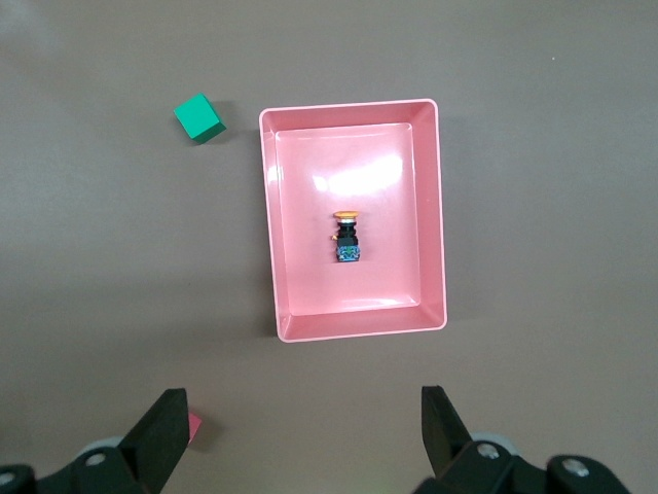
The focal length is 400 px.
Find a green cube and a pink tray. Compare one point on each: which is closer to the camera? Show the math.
Green cube: at (197, 115), depth ≈ 57.2 cm
Pink tray: at (364, 156), depth ≈ 63.1 cm
Compare the depths: 57.2 < 63.1
Answer: green cube
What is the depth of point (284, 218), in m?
0.638
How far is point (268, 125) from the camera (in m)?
0.569
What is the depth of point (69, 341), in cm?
64.7
